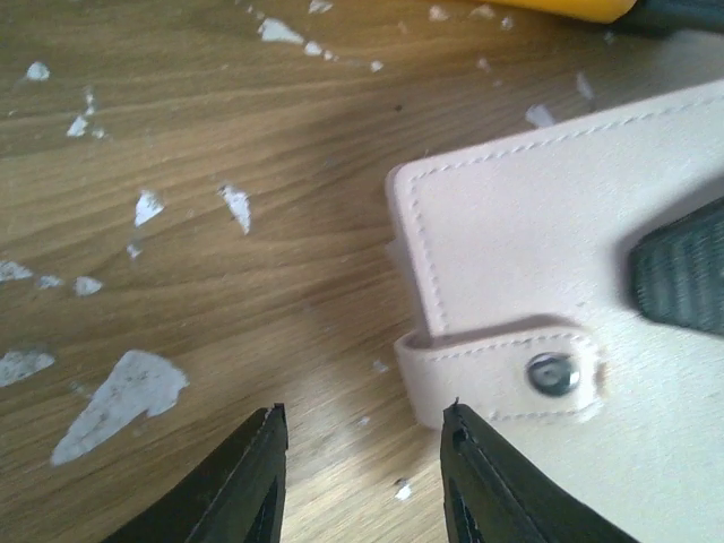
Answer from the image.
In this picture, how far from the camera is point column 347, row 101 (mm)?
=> Around 149mm.
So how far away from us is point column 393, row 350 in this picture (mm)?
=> The depth is 147mm.
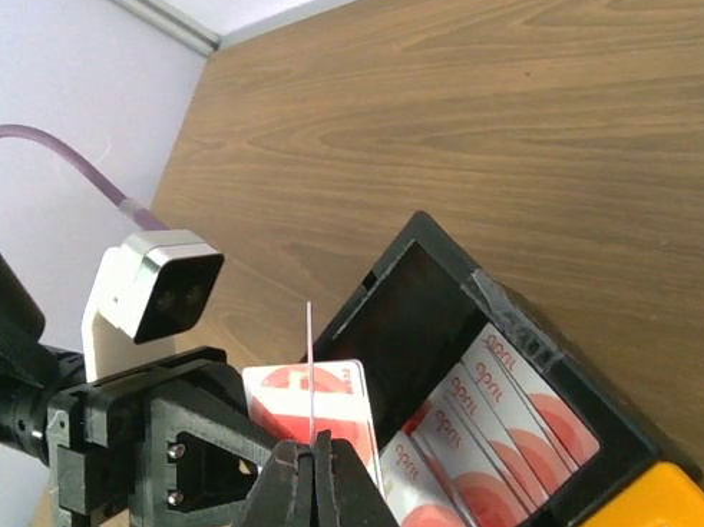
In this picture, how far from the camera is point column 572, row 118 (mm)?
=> Around 282mm.
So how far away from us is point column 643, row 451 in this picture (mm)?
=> The depth is 134mm.
